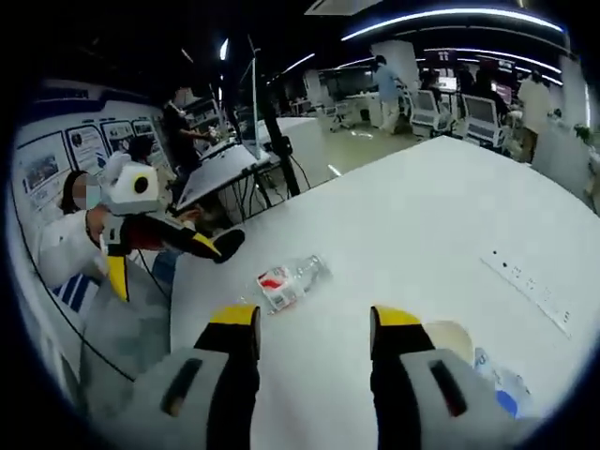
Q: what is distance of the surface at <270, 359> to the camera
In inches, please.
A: Somewhere near 8.7 in.
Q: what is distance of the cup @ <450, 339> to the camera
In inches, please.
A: Somewhere near 6.8 in.
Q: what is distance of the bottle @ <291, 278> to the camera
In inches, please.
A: Somewhere near 10.7 in.
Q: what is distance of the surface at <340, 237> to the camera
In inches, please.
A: Somewhere near 15.3 in.
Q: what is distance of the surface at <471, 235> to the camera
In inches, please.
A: Somewhere near 11.4 in.
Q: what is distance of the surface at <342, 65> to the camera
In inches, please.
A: Somewhere near 160.7 in.
